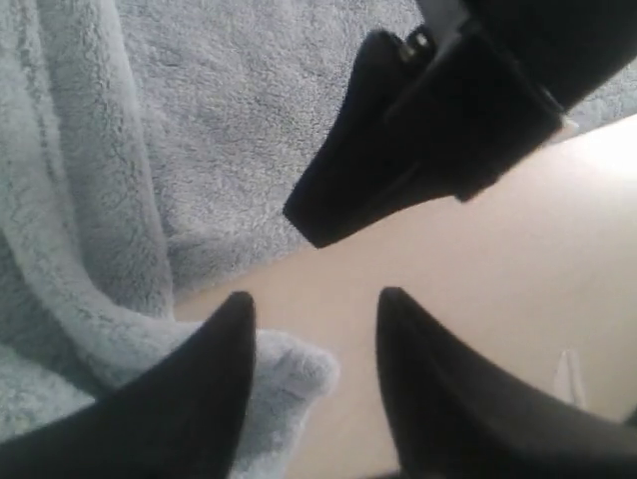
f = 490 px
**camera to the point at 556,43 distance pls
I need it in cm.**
8 cm

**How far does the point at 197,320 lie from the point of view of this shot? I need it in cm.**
19 cm

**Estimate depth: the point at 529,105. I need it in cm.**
9 cm

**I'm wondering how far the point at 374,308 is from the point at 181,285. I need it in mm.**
87 mm

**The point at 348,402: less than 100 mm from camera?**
no

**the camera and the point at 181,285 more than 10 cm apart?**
yes

